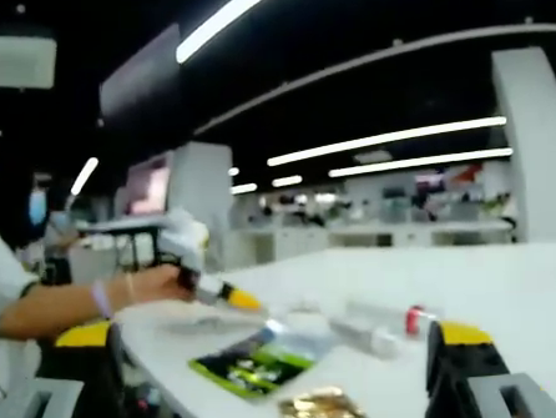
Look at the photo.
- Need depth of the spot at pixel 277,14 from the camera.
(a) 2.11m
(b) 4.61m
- (a) 2.11m
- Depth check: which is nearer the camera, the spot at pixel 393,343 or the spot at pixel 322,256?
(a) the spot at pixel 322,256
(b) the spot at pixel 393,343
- (b) the spot at pixel 393,343
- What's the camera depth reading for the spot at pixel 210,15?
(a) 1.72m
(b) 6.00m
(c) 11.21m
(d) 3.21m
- (a) 1.72m
